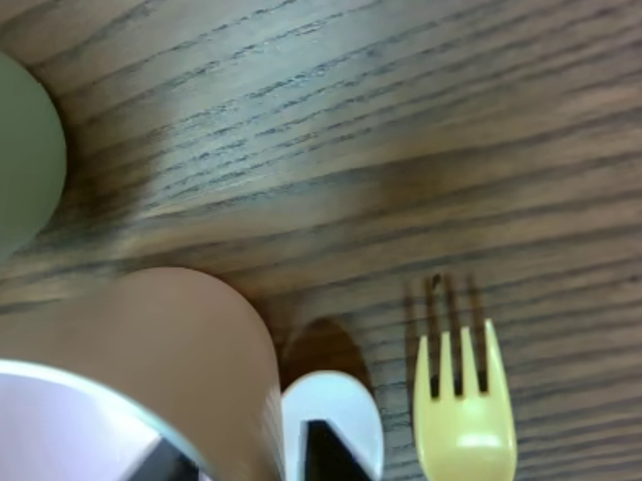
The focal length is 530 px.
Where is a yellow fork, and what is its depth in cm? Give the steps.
Location: (463, 423)
Edge pixels: (418, 448), (513, 433)
Apparent size = sqrt((513 - 418)**2 + (448 - 433)**2) = 96 px
Actual size ~ 2.4 cm
Depth = focal length * actual size / apparent size = 530 * 2.4 / 96 = 13.2 cm
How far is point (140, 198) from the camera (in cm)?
14.4
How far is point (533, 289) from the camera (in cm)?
13.3
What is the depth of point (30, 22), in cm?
13.7
